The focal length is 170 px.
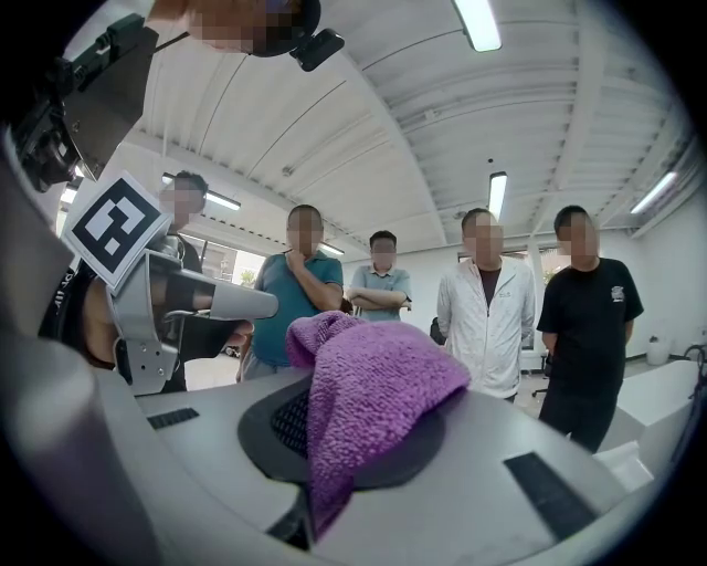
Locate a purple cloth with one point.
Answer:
(370, 392)

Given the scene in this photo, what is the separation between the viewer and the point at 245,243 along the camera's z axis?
3367mm

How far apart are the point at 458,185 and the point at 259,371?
8.731ft

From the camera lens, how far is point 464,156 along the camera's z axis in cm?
130.2

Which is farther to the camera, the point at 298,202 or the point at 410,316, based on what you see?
the point at 410,316

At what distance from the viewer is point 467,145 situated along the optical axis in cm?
116.6

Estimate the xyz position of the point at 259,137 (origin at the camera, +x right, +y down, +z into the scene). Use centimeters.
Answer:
(-90.7, -144.8, 122.9)

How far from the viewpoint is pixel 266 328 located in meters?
0.631

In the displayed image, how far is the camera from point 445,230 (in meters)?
2.832

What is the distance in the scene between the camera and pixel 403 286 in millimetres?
1100

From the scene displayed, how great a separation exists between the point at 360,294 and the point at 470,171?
1.957 m

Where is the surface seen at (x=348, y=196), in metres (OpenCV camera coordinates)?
(-0.015, -1.217, 2.205)

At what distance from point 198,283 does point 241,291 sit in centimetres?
3.6

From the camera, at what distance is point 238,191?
180.8 cm

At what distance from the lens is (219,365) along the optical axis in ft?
7.131

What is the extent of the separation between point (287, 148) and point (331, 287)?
5.517 ft

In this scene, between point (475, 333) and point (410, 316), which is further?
point (410, 316)

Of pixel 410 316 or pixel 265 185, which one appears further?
pixel 410 316
